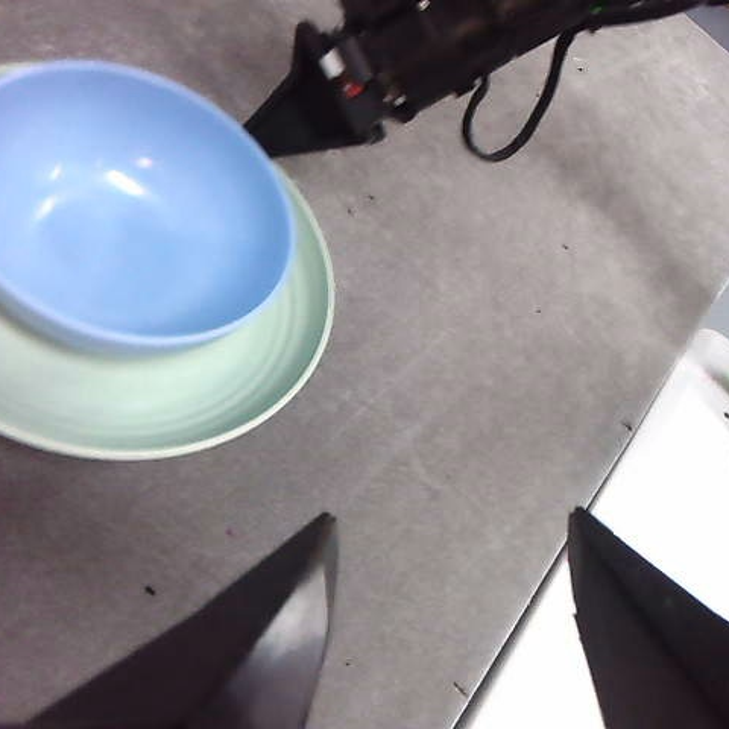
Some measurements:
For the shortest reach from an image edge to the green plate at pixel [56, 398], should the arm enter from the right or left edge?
Left.
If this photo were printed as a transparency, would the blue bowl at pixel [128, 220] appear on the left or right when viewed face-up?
Left.
